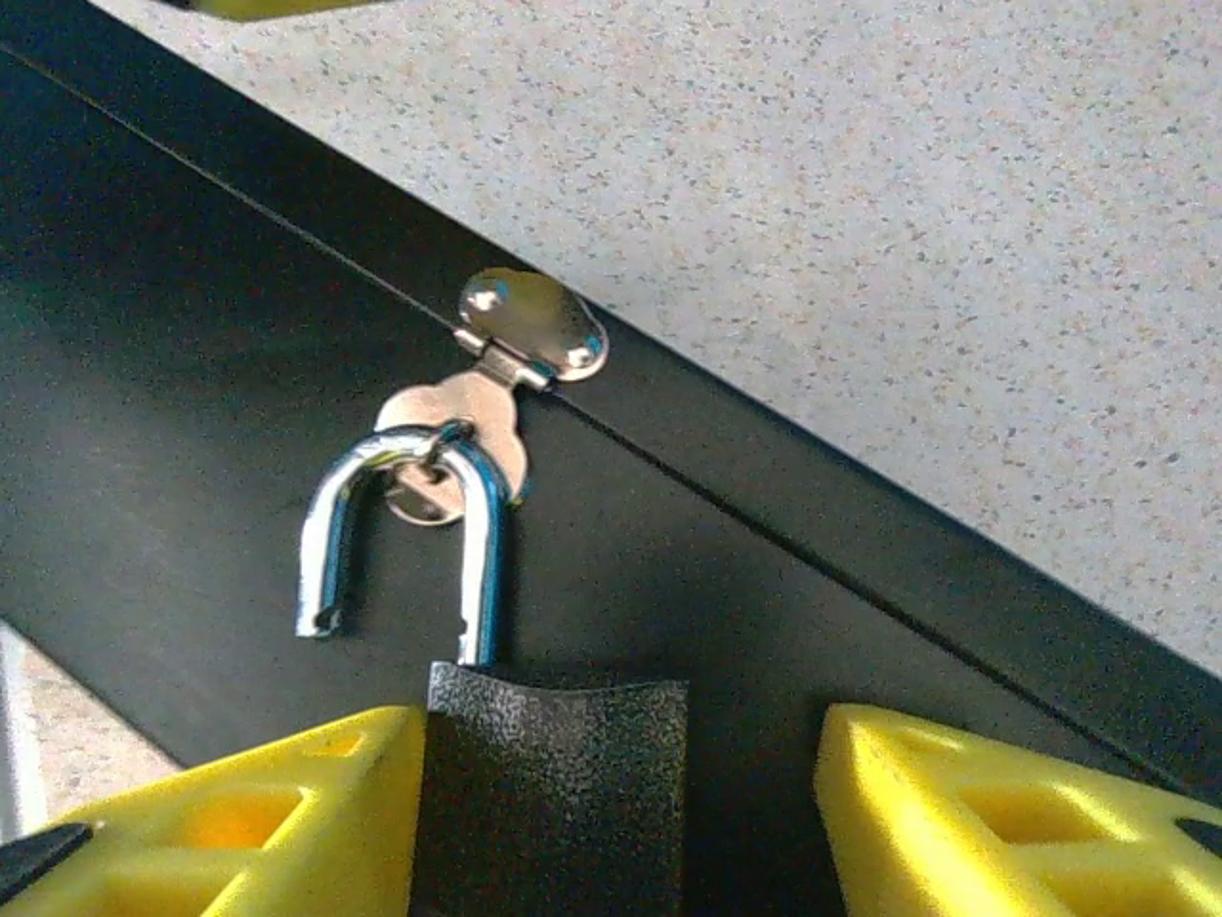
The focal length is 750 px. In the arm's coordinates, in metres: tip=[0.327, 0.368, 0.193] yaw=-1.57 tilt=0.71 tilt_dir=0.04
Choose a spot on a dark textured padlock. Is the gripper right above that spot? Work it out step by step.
Dark textured padlock: at (556, 784)
Where the gripper would land: (624, 743)
Offset right in the image ~ -0.008 m
Offset up in the image ~ -0.003 m
Image right, in the arm's axes = (cos(yaw), sin(yaw)) = (cos(-1.57), sin(-1.57)) = (0.001, -1.000)
Image up, in the arm's axes = (-sin(yaw), cos(yaw)) = (1.000, 0.001)
Move = offset right * image right + offset up * image up = -0.008 * (0.001, -1.000) + (-0.003) * (1.000, 0.001) = (-0.003, 0.008) m
Goal = tip + move = (0.327, 0.368) + (-0.003, 0.008) = (0.324, 0.376) m
Length of the move = sqrt((-0.003)**2 + 0.008**2) = 0.009 m
Lined up (within 0.02 m)? 0.009 < 0.02, so yes
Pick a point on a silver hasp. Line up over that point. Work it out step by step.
Silver hasp: at (531, 331)
Where the gripper would land: (624, 743)
Offset right in the image ~ -0.013 m
Offset up in the image ~ 0.054 m
Image right, in the arm's axes = (cos(yaw), sin(yaw)) = (cos(-1.57), sin(-1.57)) = (0.001, -1.000)
Image up, in the arm's axes = (-sin(yaw), cos(yaw)) = (1.000, 0.001)
Move = offset right * image right + offset up * image up = -0.013 * (0.001, -1.000) + 0.054 * (1.000, 0.001) = (0.054, 0.013) m
Goal = tip + move = (0.327, 0.368) + (0.054, 0.013) = (0.381, 0.381) m
Length of the move = sqrt(0.054**2 + 0.013**2) = 0.056 m
Lined up before moving (within 0.02 m)? 0.056 >= 0.02, so no
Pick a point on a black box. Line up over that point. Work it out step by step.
Black box: at (193, 383)
Where the gripper would land: (624, 743)
Offset right in the image ~ -0.065 m
Offset up in the image ~ 0.051 m
Image right, in the arm's axes = (cos(yaw), sin(yaw)) = (cos(-1.57), sin(-1.57)) = (0.001, -1.000)
Image up, in the arm's axes = (-sin(yaw), cos(yaw)) = (1.000, 0.001)
Move = offset right * image right + offset up * image up = -0.065 * (0.001, -1.000) + 0.051 * (1.000, 0.001) = (0.051, 0.065) m
Goal = tip + move = (0.327, 0.368) + (0.051, 0.065) = (0.378, 0.433) m
Length of the move = sqrt(0.051**2 + 0.065**2) = 0.083 m
Lined up before moving (within 0.02 m)? 0.083 >= 0.02, so no
